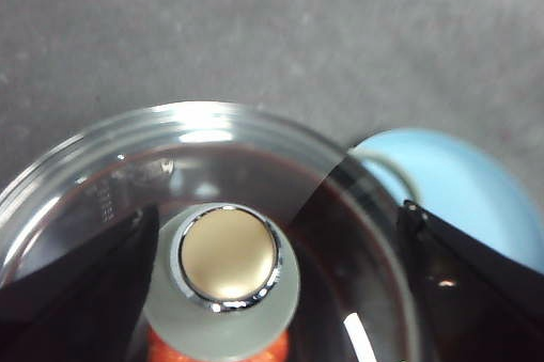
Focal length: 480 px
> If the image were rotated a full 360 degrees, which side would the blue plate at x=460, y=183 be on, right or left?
Right
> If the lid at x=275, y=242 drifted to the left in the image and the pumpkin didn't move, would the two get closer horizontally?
Yes
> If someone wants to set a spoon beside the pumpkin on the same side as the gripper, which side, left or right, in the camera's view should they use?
Right
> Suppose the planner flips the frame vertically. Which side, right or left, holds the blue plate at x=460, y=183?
Right
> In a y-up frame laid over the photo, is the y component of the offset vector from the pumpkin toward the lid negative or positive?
Positive
